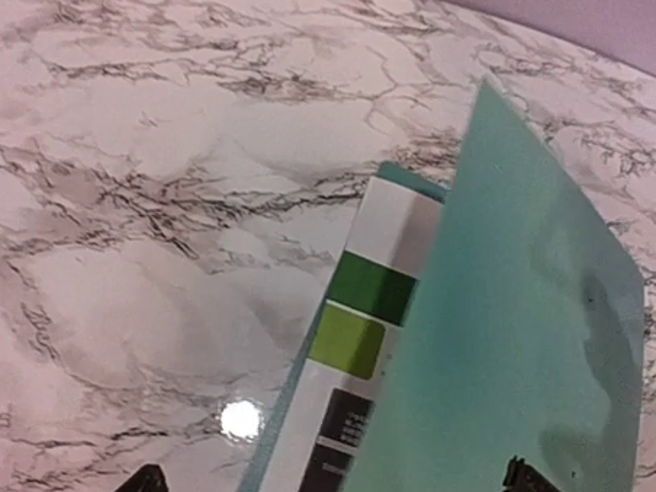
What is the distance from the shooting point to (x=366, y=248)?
1.076 feet

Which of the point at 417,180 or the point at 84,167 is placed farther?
the point at 417,180

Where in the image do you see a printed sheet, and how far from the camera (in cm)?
[362,315], 30.2 cm

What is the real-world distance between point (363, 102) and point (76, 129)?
0.230 metres

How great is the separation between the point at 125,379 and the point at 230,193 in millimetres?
140

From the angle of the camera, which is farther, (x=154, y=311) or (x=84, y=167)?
(x=84, y=167)

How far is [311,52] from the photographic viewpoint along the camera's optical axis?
0.420 meters

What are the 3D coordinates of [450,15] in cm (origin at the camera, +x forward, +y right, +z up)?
(51.8, 14.1, 26.7)

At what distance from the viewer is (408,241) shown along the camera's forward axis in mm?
340

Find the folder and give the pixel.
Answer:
(536, 337)

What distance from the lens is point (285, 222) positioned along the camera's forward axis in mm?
323

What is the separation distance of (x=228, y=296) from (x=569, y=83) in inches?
18.49

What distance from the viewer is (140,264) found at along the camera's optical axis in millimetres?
284

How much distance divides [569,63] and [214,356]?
0.546 meters

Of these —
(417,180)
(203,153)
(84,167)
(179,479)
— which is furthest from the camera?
(417,180)

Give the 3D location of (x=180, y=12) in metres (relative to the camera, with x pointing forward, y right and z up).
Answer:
(0.410, -0.137, 0.216)

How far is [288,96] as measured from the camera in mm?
384

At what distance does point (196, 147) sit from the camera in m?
0.337

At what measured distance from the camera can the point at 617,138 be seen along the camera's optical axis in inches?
19.21
